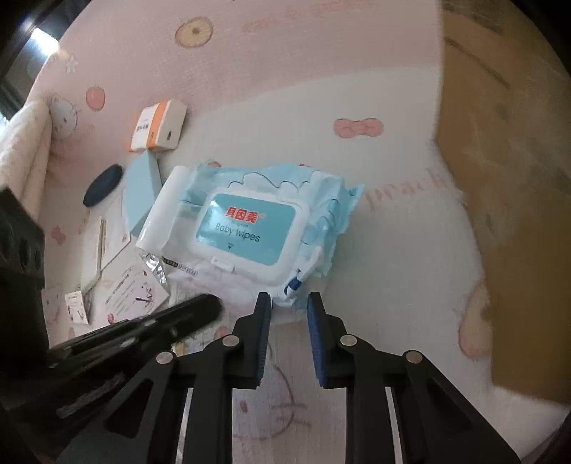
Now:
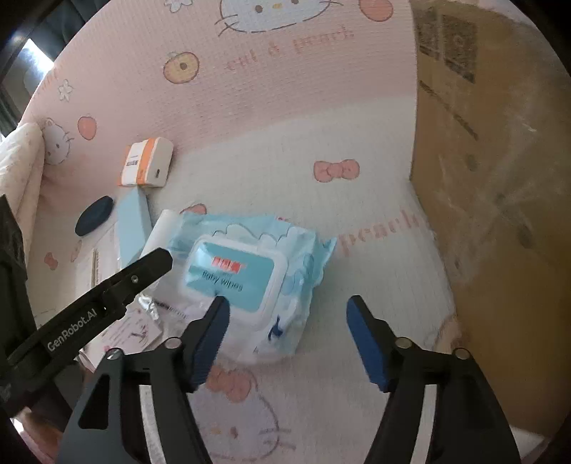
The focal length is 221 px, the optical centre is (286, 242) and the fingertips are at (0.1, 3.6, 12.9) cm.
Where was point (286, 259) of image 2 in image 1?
[308, 206]
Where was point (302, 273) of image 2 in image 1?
[326, 219]
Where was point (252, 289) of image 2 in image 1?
[270, 240]
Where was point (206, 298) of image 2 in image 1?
[218, 252]
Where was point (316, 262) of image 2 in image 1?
[342, 209]
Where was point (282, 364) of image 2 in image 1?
[299, 325]
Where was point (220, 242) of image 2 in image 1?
[236, 193]
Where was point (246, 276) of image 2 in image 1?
[263, 226]
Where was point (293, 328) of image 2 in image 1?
[314, 281]
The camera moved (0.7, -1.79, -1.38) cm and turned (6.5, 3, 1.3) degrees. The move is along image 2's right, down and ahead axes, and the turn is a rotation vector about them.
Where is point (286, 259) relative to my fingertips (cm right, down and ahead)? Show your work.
Same point in image 1: (308, 206)
Lens distortion: small
Corrected for the turn = (308, 206) rotated by (-6.5, -3, -1.3) degrees = (296, 231)
Disparity in y = 231 − 259 = -28 px
Pixels from centre = 231 − 242 = -11 px
Depth = (focal length × move down − pixels from centre × move ahead) ÷ disparity = (221 × (-1.79) − (-11) × (-1.38)) ÷ (-28) = (-395.59 − 15.18) ÷ (-28) = -410.77 ÷ (-28) = 14.7 cm
Right of the camera = (x − centre x) × depth ÷ focal length = (286 − 286) × 14.7 ÷ 221 = 0.0 cm
Down from the camera = (y − centre y) × depth ÷ focal length = (259 − 242) × 14.7 ÷ 221 = 1.1 cm
From the fingertips = (right, down, depth) − fingertips = (0.0, 1.1, 14.7) − (0.1, 3.6, 12.9) = (-0.1, -2.5, 1.8) cm
Between the fingers? no
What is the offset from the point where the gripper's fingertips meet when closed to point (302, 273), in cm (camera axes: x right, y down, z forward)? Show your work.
Same point in image 1: (326, 219)
Lens distortion: small
Corrected for the turn = (326, 219) rotated by (-6.5, -3, -1.3) degrees = (314, 243)
Disparity in y = 243 − 273 = -30 px
Pixels from centre = 243 − 242 = 1 px
Depth = (focal length × move down − pixels from centre × move ahead) ÷ disparity = (221 × (-1.79) − 1 × (-1.38)) ÷ (-30) = (-395.59 − (-1.38)) ÷ (-30) = -394.21 ÷ (-30) = 13.1 cm
Right of the camera = (x − centre x) × depth ÷ focal length = (302 − 286) × 13.1 ÷ 221 = 0.9 cm
Down from the camera = (y − centre y) × depth ÷ focal length = (273 − 242) × 13.1 ÷ 221 = 1.8 cm
From the fingertips = (right, down, depth) − fingertips = (0.9, 1.8, 13.1) − (0.1, 3.6, 12.9) = (0.8, -1.8, 0.2) cm
Between the fingers? maybe
